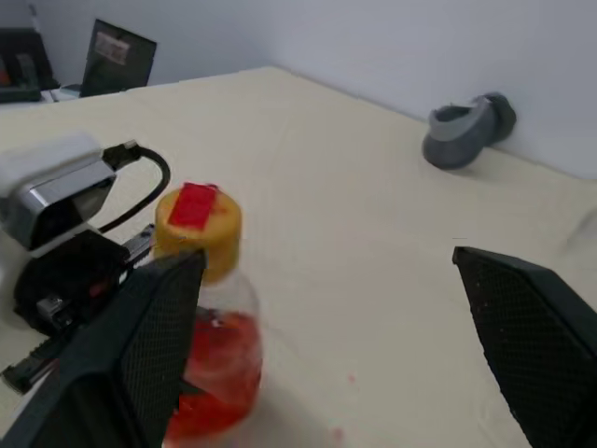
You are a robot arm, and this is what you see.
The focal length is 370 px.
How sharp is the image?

It is somewhat soft and blurry, especially in the background.

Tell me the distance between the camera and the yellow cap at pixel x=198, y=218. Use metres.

0.114 m.

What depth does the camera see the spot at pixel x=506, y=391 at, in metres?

0.080 m.

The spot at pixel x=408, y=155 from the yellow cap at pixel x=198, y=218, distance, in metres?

0.522 m.

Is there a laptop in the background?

Yes, at the upper left.

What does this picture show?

A pale tabletop is seen between two dark gripper fingers, with a capped bottle of red contents beside another robot gripper on the left, a grey object near the wall, and a laptop in the back.

